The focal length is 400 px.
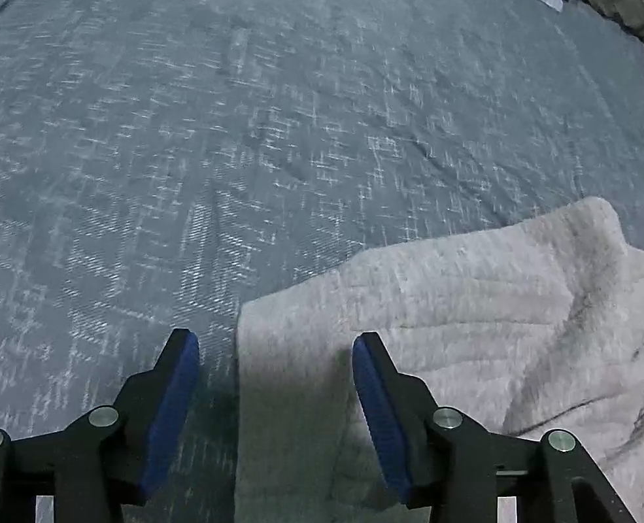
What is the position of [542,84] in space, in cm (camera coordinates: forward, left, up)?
(35.0, -24.0, 17.9)

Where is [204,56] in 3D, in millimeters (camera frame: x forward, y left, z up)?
(234, 75, 136)

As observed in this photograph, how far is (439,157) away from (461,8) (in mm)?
259

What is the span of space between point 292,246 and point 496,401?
12.7 cm

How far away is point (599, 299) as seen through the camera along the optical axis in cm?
19.4

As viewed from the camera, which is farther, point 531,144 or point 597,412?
point 531,144

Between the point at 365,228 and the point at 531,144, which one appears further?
the point at 531,144

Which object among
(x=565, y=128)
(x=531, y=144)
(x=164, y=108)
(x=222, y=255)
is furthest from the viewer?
(x=565, y=128)

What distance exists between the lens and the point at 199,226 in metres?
0.184

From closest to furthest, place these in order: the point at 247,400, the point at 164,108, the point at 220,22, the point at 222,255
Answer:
the point at 247,400 < the point at 222,255 < the point at 164,108 < the point at 220,22

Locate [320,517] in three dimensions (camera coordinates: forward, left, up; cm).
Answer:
(13.8, -0.3, -10.3)

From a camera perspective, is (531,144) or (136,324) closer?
(136,324)

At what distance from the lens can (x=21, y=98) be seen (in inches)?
7.10

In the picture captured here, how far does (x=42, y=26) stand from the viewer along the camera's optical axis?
209 mm

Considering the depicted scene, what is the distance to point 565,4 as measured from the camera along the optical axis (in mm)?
540

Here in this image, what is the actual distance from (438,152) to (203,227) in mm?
161

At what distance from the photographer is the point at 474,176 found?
25.5 centimetres

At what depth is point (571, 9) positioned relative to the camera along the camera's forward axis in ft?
1.776

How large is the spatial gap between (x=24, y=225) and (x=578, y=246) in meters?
0.307

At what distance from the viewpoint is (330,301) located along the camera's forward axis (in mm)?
163

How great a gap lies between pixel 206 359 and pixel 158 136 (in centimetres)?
12.3

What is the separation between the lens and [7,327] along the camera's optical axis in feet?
0.446

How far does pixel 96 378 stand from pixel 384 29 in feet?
1.093
